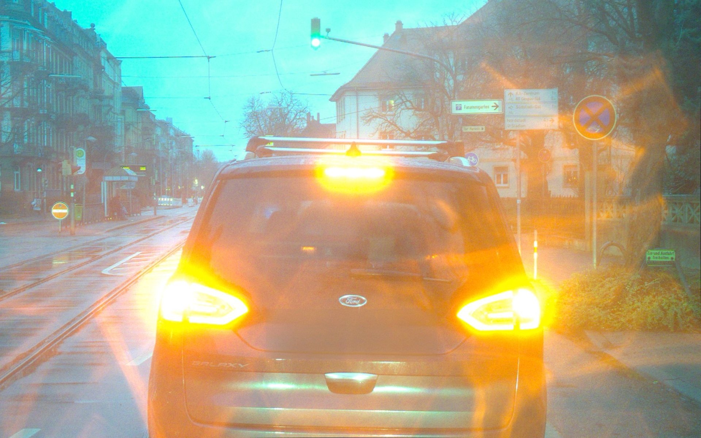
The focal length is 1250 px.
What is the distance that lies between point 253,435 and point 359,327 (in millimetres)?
619

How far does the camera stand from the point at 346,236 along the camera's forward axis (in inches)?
202

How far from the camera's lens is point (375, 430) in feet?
16.7

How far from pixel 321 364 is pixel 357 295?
320 mm

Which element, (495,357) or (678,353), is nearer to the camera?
(495,357)

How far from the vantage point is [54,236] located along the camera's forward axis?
46.6 m

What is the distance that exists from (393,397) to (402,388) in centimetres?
6

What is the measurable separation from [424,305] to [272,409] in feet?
2.48

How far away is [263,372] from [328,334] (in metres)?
0.31

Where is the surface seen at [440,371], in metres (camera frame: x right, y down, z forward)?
(0.38, 0.64, 5.13)

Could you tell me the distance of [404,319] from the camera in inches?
204

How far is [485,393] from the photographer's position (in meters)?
5.17

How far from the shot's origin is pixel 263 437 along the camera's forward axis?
16.7 feet

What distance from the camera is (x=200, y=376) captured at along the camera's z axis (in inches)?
205

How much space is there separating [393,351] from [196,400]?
2.77ft

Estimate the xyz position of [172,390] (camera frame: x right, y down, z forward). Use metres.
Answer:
(-0.73, 0.73, 5.21)

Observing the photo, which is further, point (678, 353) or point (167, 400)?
point (678, 353)

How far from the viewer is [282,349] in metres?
5.16

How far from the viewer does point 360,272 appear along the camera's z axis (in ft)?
17.1

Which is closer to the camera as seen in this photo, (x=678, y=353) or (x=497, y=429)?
(x=497, y=429)

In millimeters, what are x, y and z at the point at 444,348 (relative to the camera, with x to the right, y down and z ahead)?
(399, 552, 5200)
